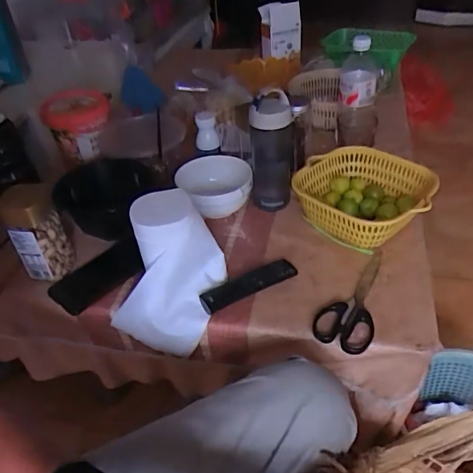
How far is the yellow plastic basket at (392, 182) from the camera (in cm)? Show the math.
Endpoints: (291, 184), (440, 184)
True size: about 24.7 cm
Size in pixels = 440 - 291 = 149 px
Focal length: about 450 px
Depth = focal length * true size / size in pixels = 450 * 24.7 / 149 = 74.6 cm
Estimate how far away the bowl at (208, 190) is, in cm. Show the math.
Endpoints: (175, 183), (252, 183)
True size: about 14.1 cm
Size in pixels = 252 - 175 = 77 px
Depth = focal length * true size / size in pixels = 450 * 14.1 / 77 = 82.4 cm
